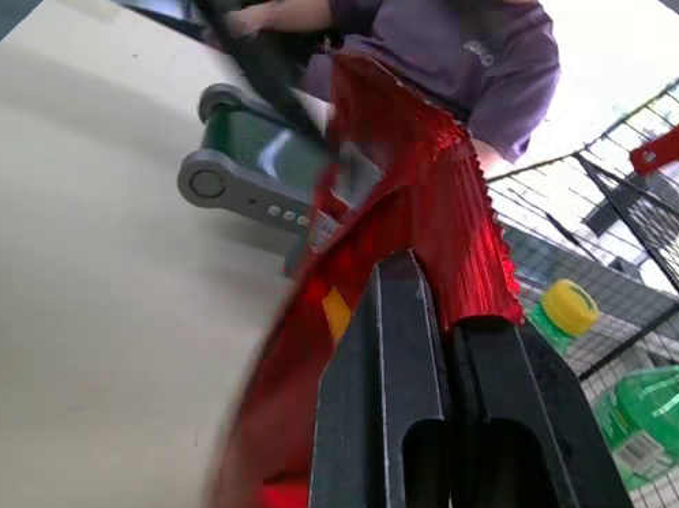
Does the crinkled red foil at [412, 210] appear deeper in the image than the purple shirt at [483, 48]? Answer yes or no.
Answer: No
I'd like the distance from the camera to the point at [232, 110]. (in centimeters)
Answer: Approximately 43.1cm.
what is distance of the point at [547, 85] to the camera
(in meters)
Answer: Maybe 0.944m.
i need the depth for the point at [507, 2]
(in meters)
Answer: 0.939m.
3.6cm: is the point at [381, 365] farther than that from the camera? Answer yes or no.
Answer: Yes
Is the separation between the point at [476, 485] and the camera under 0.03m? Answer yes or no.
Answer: No
